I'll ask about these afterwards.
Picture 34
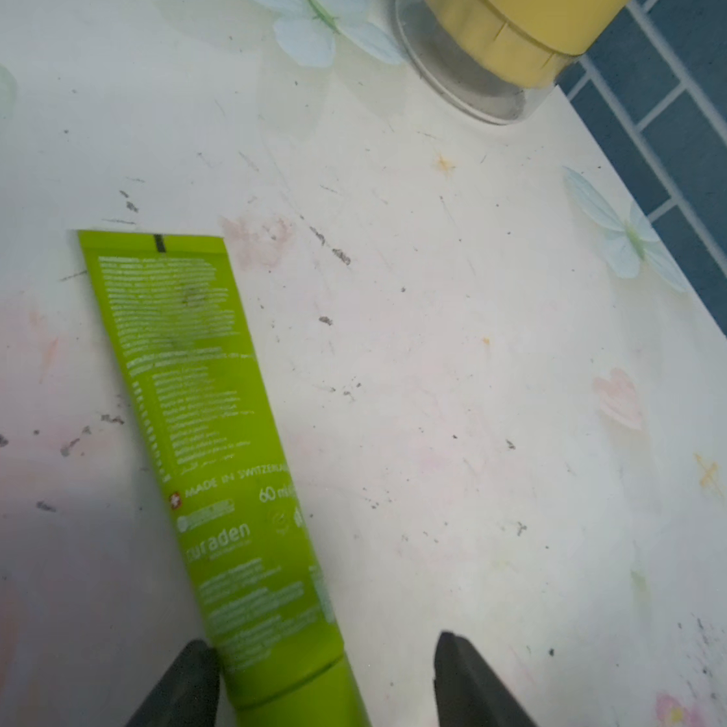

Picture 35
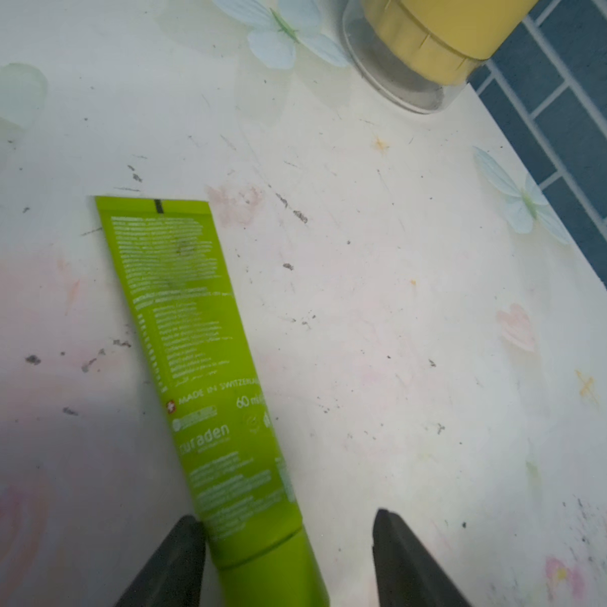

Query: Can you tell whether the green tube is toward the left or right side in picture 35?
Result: left
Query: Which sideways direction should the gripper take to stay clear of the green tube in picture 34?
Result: right
